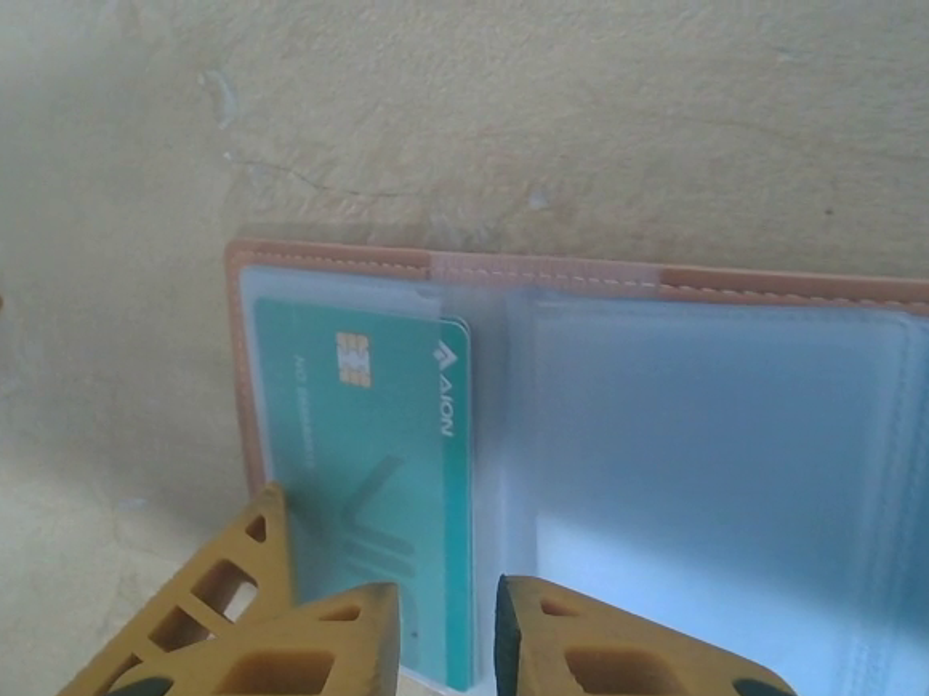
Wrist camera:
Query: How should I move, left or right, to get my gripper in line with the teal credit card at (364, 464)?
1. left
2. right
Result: 1
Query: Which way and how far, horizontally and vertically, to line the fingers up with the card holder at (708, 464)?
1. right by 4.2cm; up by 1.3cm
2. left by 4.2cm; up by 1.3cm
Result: 1
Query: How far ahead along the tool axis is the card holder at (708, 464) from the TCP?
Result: 1.8cm
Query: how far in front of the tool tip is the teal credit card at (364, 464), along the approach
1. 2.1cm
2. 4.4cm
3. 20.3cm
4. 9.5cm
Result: 2
